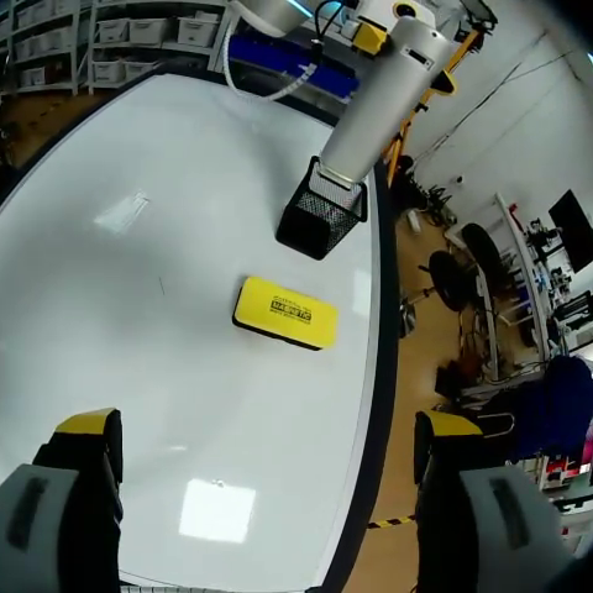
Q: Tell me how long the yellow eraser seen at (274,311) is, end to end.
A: Around 11.0 centimeters, longest side.
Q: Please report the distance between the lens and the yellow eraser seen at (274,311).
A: That's 26.7 centimeters.
